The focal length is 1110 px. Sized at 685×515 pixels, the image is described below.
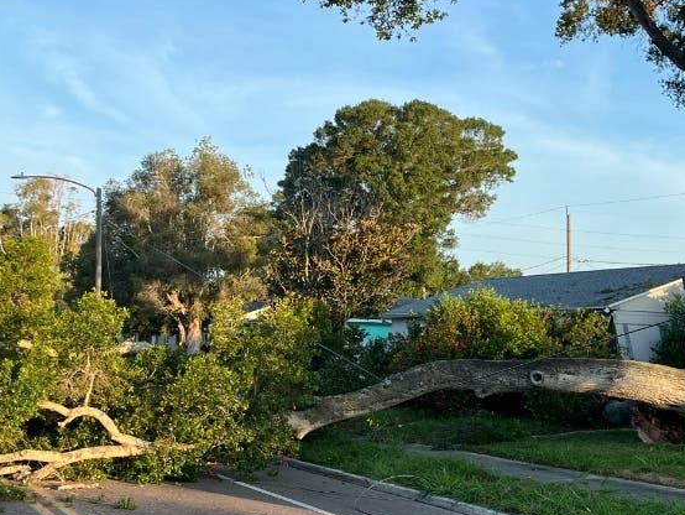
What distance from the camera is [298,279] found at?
43.7m

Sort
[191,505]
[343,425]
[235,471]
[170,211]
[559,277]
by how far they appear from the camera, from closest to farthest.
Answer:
[191,505] < [235,471] < [343,425] < [559,277] < [170,211]

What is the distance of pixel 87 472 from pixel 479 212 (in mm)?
52767

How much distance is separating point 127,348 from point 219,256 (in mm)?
37284

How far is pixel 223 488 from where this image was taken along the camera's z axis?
1414 cm

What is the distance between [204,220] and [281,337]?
1452 inches

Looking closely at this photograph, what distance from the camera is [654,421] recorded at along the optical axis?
1898 cm

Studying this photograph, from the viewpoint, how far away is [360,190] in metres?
61.2

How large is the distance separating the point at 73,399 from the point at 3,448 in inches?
45.5

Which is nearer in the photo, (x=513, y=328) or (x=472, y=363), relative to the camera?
(x=472, y=363)

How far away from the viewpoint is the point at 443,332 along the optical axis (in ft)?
82.8

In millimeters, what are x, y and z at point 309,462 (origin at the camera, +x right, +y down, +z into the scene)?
(-503, 3126, 17162)

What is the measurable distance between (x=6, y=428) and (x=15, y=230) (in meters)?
55.8

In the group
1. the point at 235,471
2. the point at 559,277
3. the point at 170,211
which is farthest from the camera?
the point at 170,211

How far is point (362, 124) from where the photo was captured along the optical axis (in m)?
62.2

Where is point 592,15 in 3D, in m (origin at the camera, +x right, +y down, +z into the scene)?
(4.71, -4.55, 20.80)

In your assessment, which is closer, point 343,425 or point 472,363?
point 472,363

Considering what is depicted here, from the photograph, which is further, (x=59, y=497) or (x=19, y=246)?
(x=19, y=246)

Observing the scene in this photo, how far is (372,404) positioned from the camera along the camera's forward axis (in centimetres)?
1713

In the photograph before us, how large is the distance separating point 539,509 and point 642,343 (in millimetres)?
21050

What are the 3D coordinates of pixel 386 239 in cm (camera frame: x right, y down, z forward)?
(169, -70, 4294)

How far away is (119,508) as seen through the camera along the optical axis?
476 inches

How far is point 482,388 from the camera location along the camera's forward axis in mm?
17528
